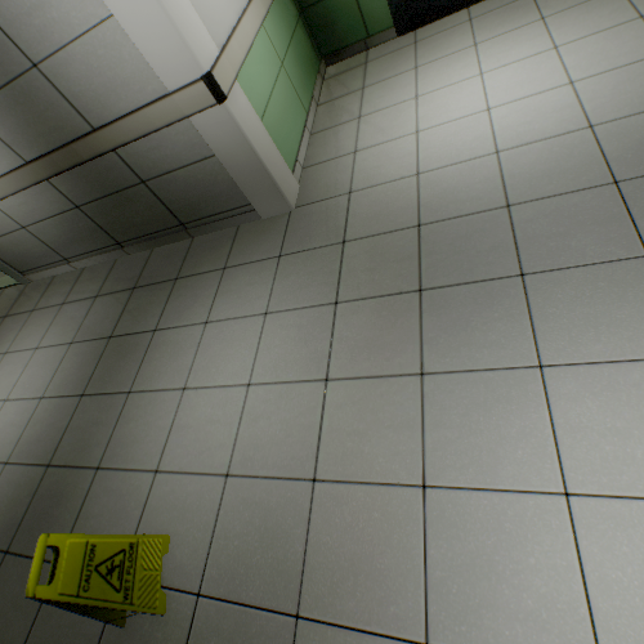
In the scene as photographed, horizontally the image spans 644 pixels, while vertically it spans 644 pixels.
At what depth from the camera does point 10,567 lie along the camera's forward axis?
2449mm

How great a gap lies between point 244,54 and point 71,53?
109 cm

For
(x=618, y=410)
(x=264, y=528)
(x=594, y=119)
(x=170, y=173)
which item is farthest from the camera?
(x=170, y=173)

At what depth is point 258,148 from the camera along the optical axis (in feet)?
9.15

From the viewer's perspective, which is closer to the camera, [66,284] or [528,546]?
[528,546]

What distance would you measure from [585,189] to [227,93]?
214 centimetres

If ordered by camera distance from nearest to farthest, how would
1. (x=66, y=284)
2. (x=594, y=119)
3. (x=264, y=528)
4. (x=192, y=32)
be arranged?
(x=264, y=528)
(x=192, y=32)
(x=594, y=119)
(x=66, y=284)

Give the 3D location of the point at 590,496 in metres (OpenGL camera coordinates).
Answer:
(0.93, -0.60, -1.54)

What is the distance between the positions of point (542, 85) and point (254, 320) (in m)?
2.52

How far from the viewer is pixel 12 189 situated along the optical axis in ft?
10.9

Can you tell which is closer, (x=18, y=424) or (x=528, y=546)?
(x=528, y=546)

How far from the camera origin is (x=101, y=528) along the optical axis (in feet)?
7.64

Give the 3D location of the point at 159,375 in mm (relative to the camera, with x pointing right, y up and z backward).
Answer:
(-1125, -359, -2810)

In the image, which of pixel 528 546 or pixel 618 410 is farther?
pixel 618 410

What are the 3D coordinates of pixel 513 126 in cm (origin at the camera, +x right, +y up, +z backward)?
(124, 128, -267)

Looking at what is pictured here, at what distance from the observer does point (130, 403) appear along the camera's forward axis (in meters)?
2.78

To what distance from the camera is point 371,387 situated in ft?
6.90

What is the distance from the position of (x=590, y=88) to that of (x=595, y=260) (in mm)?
1389

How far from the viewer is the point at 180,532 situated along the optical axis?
6.94 ft

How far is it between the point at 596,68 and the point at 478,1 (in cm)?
179

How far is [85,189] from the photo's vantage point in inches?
129

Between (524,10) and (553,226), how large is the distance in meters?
2.48

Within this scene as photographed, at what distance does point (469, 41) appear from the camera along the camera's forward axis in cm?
345
